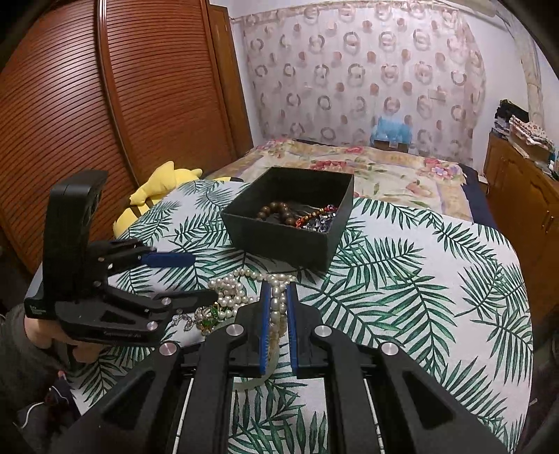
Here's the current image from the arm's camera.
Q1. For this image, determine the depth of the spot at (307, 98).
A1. Maybe 176.8 cm.

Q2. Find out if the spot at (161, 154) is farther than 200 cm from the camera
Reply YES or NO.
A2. NO

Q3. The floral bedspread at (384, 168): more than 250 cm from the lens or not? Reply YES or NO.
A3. NO

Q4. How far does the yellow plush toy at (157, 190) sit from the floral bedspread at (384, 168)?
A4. Roughly 108.4 cm in a straight line.

